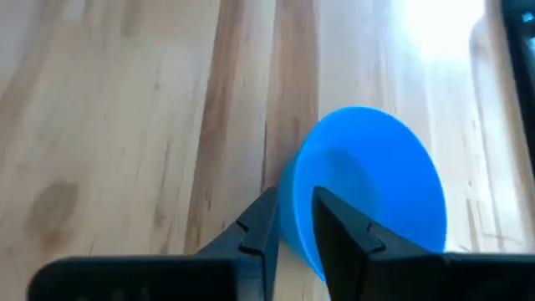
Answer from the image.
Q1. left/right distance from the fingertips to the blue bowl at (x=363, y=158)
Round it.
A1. 5 cm to the right

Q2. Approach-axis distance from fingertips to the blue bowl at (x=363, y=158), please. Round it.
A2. About 8 cm

